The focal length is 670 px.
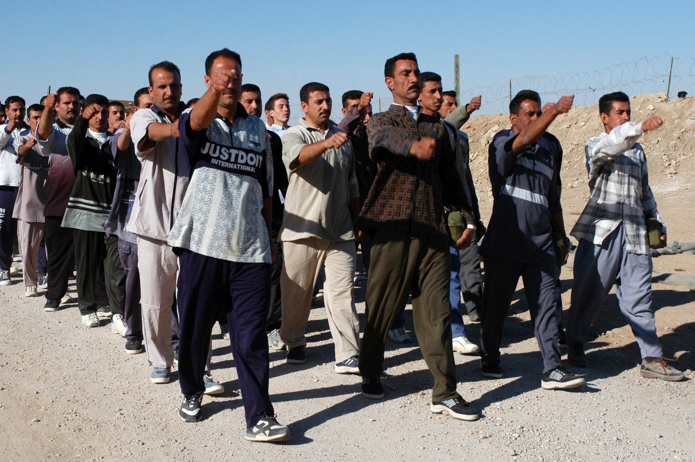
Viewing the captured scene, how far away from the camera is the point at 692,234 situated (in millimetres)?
11422

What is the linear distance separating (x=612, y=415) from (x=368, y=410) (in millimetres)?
1576

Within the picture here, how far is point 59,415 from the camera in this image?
4387 mm

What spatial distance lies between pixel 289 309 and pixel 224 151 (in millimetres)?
1846

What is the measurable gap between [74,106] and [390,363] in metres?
4.29

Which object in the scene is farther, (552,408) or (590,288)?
(590,288)

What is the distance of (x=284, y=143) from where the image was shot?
5074 millimetres

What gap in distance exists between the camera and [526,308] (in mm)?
7340

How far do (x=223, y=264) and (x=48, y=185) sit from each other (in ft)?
14.5

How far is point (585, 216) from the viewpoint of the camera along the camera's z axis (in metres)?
5.37

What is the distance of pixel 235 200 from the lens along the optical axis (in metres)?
3.97

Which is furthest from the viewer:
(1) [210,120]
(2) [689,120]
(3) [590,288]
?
(2) [689,120]

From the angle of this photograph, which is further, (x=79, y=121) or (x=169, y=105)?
(x=79, y=121)

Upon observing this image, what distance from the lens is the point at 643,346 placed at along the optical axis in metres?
5.16

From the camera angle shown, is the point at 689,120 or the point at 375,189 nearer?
the point at 375,189

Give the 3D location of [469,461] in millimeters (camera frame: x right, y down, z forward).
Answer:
(671, 1266, 3670)

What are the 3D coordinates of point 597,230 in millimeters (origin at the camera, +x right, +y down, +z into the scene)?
(1965, -5, 5270)

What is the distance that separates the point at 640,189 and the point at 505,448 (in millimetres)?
2577

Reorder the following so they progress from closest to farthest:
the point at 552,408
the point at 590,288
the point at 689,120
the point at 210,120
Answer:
the point at 210,120 < the point at 552,408 < the point at 590,288 < the point at 689,120

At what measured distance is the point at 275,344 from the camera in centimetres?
597

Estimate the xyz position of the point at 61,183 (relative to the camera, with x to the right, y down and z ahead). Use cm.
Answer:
(-319, -53, 748)

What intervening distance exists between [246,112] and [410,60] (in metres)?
1.17

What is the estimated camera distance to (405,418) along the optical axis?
14.0ft
